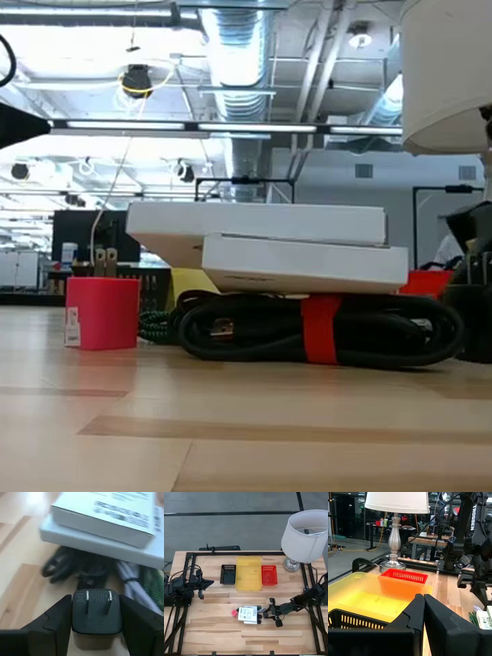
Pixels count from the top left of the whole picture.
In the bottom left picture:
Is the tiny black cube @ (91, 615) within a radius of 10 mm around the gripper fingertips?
No
